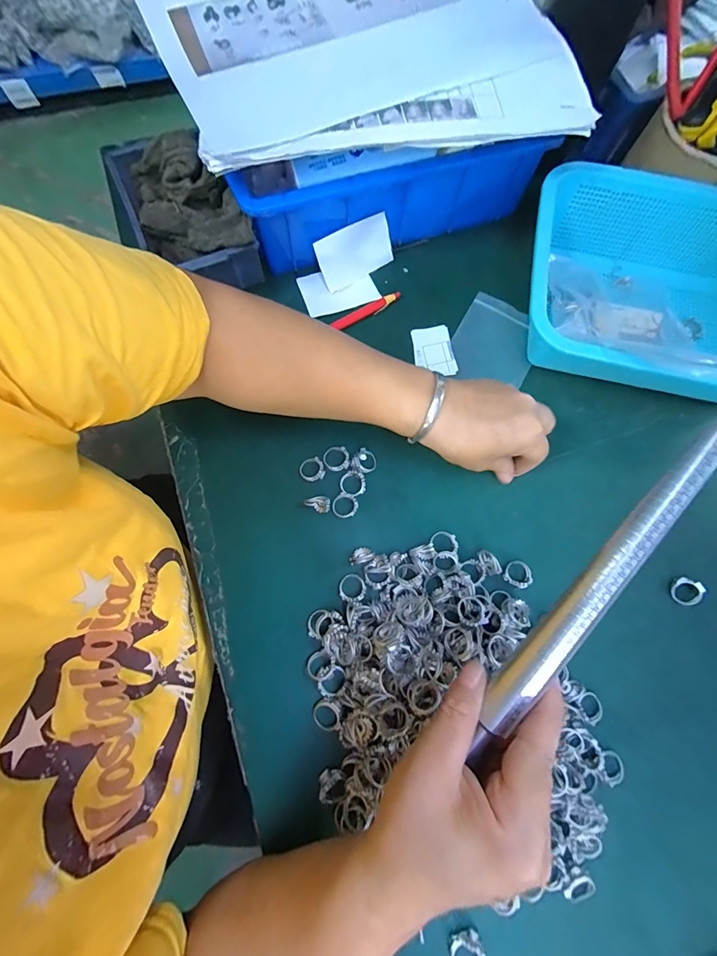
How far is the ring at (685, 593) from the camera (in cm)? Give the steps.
Edge pixels: (668, 591), (707, 591)
Actual span ≈ 3.2 cm
Span in the image = 707 − 668 = 39 px
Focal length ≈ 380 px
Distance from the camera = focal length × actual span ÷ span in the image = 380 × 3.2 ÷ 39 = 31.2 cm
